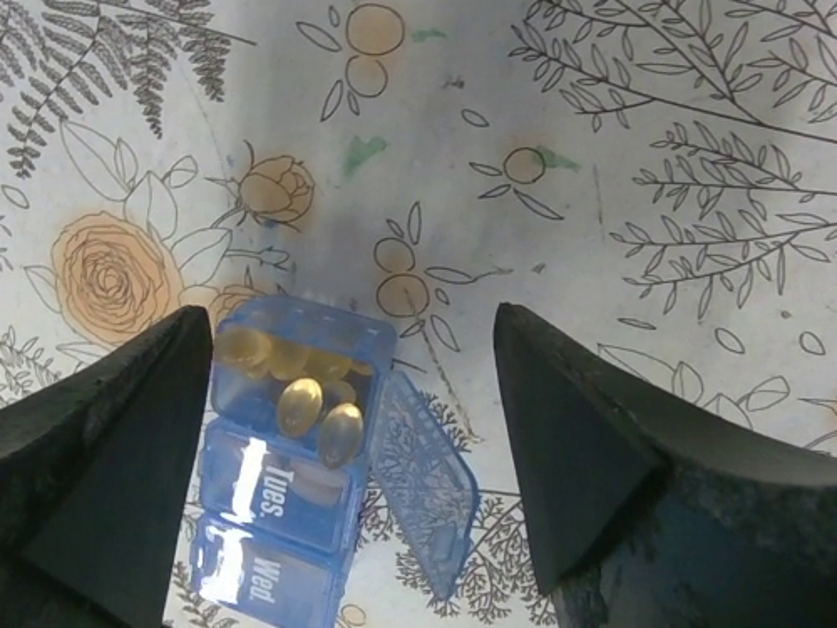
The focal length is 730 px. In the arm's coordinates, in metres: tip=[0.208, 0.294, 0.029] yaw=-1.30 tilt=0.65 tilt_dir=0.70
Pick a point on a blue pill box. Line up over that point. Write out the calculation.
Blue pill box: at (272, 489)
Where the gripper would land: (383, 281)
Offset right in the picture ≈ -0.021 m
Offset up in the picture ≈ -0.045 m
Picture right, in the arm's axes = (cos(yaw), sin(yaw)) = (cos(-1.30), sin(-1.30)) = (0.267, -0.964)
Picture up, in the arm's axes = (-sin(yaw), cos(yaw)) = (0.964, 0.267)
Move = offset right × picture right + offset up × picture up = -0.021 × (0.267, -0.964) + (-0.045) × (0.964, 0.267) = (-0.049, 0.008) m
New position = tip + move = (0.208, 0.294) + (-0.049, 0.008) = (0.159, 0.302) m
Distance to move = √((-0.049)² + 0.008²) = 0.050 m
Lined up to begin with (within 0.02 m)? 0.050 ≥ 0.02, so no
